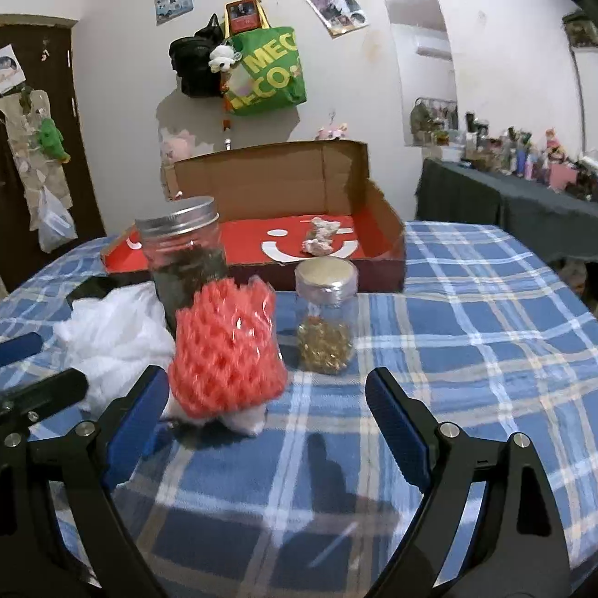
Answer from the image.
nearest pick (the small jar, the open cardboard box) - the small jar
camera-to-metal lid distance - 6.3 inches
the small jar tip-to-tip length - 3.5 inches
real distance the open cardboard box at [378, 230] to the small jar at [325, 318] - 9.0 inches
